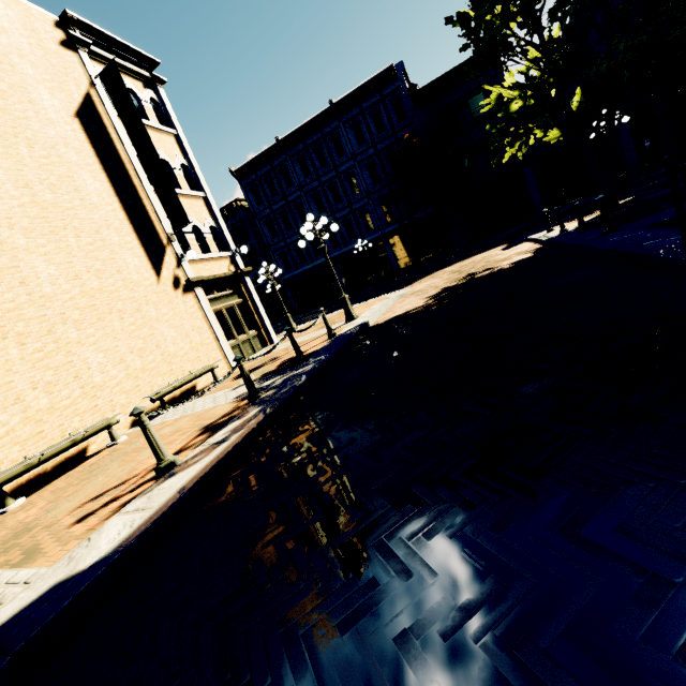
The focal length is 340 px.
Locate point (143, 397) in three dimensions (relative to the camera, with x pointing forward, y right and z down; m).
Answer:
(9.14, -5.33, 1.44)

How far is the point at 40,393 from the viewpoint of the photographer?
7.21 meters

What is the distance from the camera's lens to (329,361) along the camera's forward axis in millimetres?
6961

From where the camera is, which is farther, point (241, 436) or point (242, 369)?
point (242, 369)

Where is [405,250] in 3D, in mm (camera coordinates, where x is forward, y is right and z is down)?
(27219, 4976, -7358)

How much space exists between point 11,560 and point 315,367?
182 inches

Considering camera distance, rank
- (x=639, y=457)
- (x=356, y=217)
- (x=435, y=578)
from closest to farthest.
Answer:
(x=435, y=578), (x=639, y=457), (x=356, y=217)

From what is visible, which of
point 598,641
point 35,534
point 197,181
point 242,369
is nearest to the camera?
point 598,641

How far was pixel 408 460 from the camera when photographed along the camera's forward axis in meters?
2.67

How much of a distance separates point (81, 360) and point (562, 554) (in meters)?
9.72

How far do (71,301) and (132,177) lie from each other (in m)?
5.07

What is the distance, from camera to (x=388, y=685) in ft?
4.28

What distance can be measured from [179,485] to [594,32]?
97.7 feet

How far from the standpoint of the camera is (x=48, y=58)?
9.65 metres

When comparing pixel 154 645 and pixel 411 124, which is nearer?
pixel 154 645

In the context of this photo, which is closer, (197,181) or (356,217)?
(197,181)

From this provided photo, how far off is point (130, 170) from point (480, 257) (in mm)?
14154

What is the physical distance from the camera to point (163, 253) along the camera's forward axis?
1116cm

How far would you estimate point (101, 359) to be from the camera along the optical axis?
27.9 feet

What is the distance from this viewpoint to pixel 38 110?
894cm

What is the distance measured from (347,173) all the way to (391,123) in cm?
453

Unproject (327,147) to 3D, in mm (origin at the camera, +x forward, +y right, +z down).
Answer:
(26656, -1208, -15202)

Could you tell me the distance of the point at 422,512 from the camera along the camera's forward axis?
2.08 m
